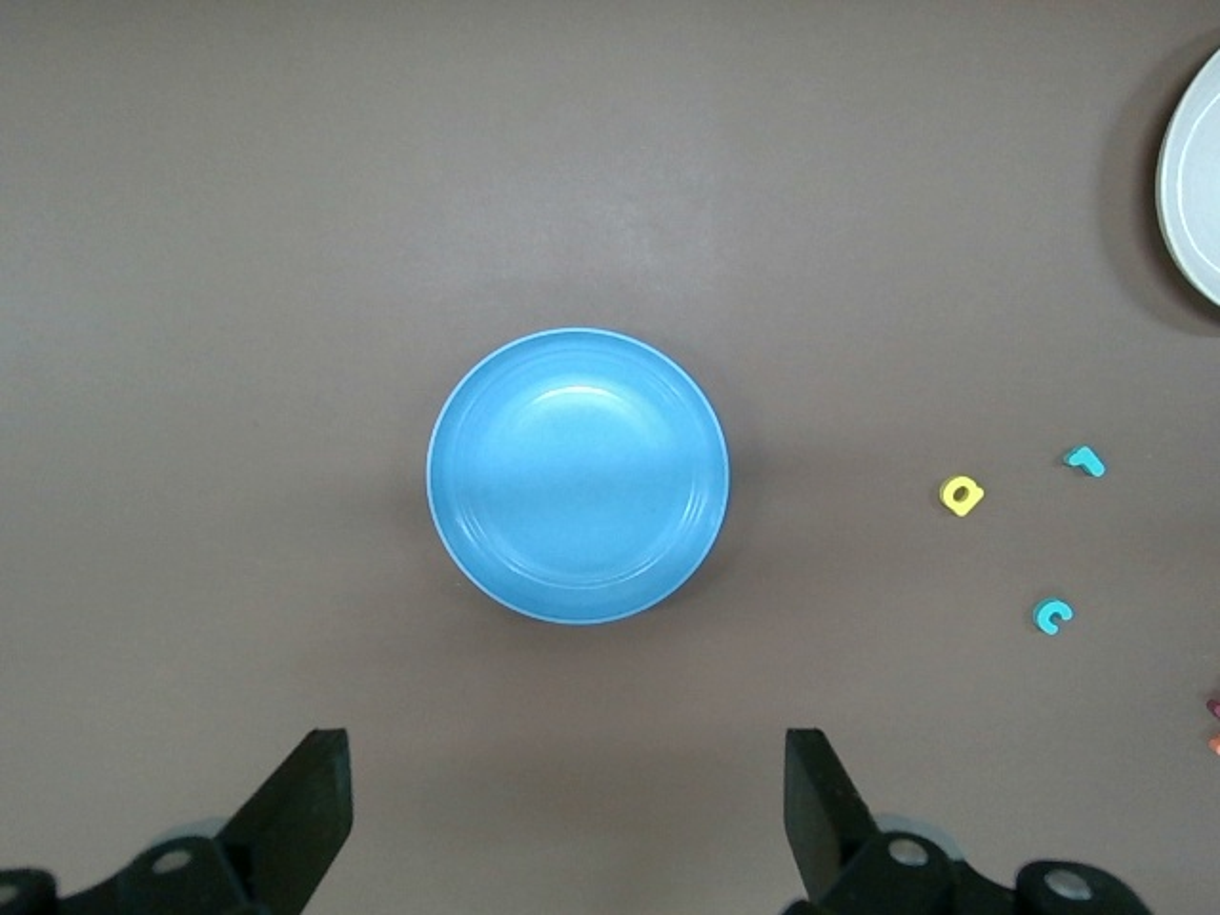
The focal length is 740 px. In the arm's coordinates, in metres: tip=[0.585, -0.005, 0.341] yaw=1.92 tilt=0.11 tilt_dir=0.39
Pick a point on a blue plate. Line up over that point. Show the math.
Blue plate: at (578, 456)
Spot straight below the gripper: (598, 460)
Offset right in the image ≈ -0.014 m
Offset up in the image ≈ 0.003 m
Image right, in the arm's axes = (cos(yaw), sin(yaw)) = (cos(1.92), sin(1.92)) = (-0.342, 0.940)
Image up, in the arm's axes = (-sin(yaw), cos(yaw)) = (-0.940, -0.342)
Move = offset right * image right + offset up * image up = -0.014 * (-0.342, 0.940) + 0.003 * (-0.940, -0.342) = (0.002, -0.014) m
New position = tip + move = (0.585, -0.005) + (0.002, -0.014) = (0.587, -0.019) m
Length of the move = sqrt(0.002^2 + (-0.014)^2) = 0.014 m
Lined up to begin with (within 0.02 m)? 0.014 < 0.02, so yes
